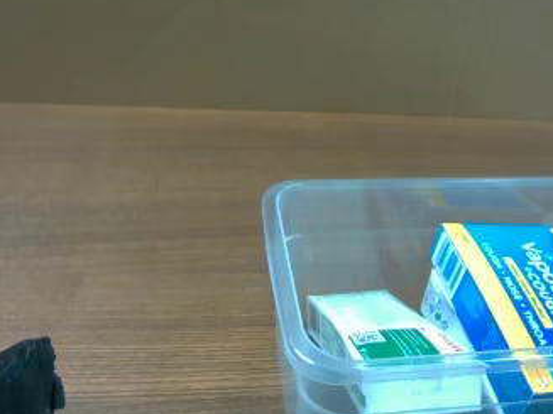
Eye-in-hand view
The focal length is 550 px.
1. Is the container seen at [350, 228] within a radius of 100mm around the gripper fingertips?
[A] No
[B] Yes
A
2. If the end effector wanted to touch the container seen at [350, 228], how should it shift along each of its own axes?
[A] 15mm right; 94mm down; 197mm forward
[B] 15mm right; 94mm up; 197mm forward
A
